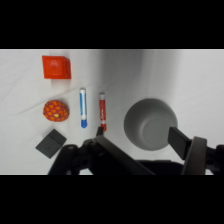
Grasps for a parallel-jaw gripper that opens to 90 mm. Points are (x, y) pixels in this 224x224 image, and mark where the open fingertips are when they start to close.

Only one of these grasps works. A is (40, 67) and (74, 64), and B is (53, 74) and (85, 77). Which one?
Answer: A

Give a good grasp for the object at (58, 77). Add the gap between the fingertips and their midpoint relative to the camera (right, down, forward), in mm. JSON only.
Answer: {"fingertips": [[42, 70], [73, 64]], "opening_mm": 85, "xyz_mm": [-148, -125, 328]}

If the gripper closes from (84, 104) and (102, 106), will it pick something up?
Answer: No

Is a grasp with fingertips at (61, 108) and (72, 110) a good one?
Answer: No

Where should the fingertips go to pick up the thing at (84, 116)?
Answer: [[77, 109], [90, 109]]

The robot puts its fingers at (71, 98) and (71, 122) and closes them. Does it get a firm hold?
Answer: No

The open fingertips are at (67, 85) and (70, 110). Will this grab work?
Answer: No

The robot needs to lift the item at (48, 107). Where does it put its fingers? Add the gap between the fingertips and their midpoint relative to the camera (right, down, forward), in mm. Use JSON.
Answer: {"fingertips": [[49, 97], [66, 122]], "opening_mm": 90, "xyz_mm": [-164, -9, 369]}

